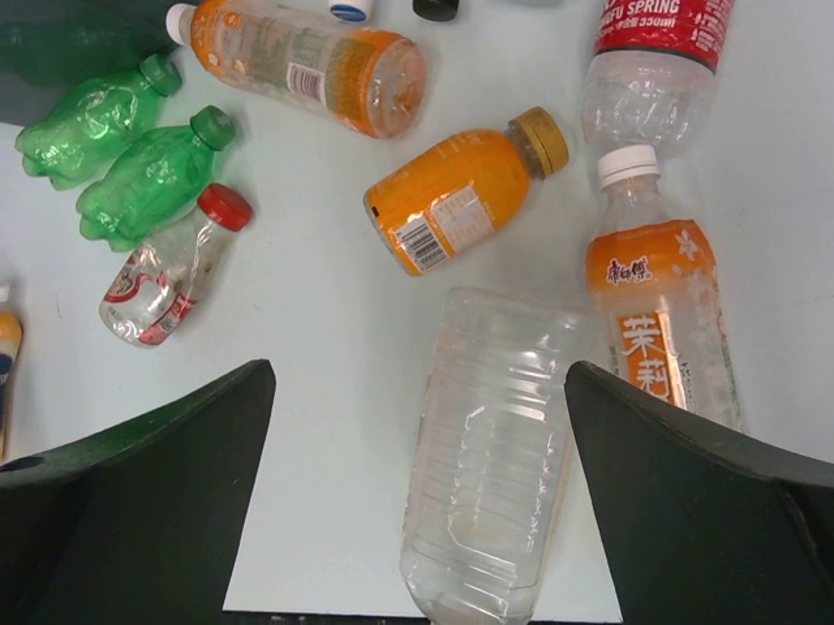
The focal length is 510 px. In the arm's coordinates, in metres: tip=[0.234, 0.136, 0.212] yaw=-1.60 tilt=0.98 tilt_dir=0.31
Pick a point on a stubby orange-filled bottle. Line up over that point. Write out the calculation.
Stubby orange-filled bottle: pixel (464, 188)
Going straight down, the gripper lands at: (526, 352)
Gap right in the picture ≈ -0.037 m
Gap up in the picture ≈ 0.089 m
Picture right, in the arm's axes = (cos(yaw), sin(yaw)) = (cos(-1.60), sin(-1.60)) = (-0.029, -1.000)
Picture up, in the arm's axes = (-sin(yaw), cos(yaw)) = (1.000, -0.029)
Move = gap right * picture right + gap up * picture up = -0.037 * (-0.029, -1.000) + 0.089 * (1.000, -0.029) = (0.090, 0.034) m
Target = tip + move = (0.234, 0.136) + (0.090, 0.034) = (0.324, 0.170) m
Length of the move = sqrt(0.090^2 + 0.034^2) = 0.096 m
Already lined up (within 0.02 m)? 0.096 >= 0.02, so no
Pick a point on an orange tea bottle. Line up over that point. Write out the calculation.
Orange tea bottle: pixel (357, 74)
Going straight down, the gripper lands at: (526, 352)
Gap right in the picture ≈ -0.103 m
Gap up in the picture ≈ 0.165 m
Picture right, in the arm's axes = (cos(yaw), sin(yaw)) = (cos(-1.60), sin(-1.60)) = (-0.029, -1.000)
Picture up, in the arm's axes = (-sin(yaw), cos(yaw)) = (1.000, -0.029)
Move = gap right * picture right + gap up * picture up = -0.103 * (-0.029, -1.000) + 0.165 * (1.000, -0.029) = (0.168, 0.098) m
Target = tip + move = (0.234, 0.136) + (0.168, 0.098) = (0.402, 0.234) m
Length of the move = sqrt(0.168^2 + 0.098^2) = 0.194 m
Already lined up (within 0.02 m)? 0.194 >= 0.02, so no
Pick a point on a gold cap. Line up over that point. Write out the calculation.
Gold cap: pixel (537, 124)
Going straight down, the gripper lands at: (526, 352)
Gap right in the picture ≈ -0.002 m
Gap up in the picture ≈ 0.127 m
Picture right, in the arm's axes = (cos(yaw), sin(yaw)) = (cos(-1.60), sin(-1.60)) = (-0.029, -1.000)
Picture up, in the arm's axes = (-sin(yaw), cos(yaw)) = (1.000, -0.029)
Move = gap right * picture right + gap up * picture up = -0.002 * (-0.029, -1.000) + 0.127 * (1.000, -0.029) = (0.127, -0.002) m
Target = tip + move = (0.234, 0.136) + (0.127, -0.002) = (0.361, 0.134) m
Length of the move = sqrt(0.127^2 + (-0.002)^2) = 0.127 m
Already lined up (within 0.02 m)? 0.127 >= 0.02, so no
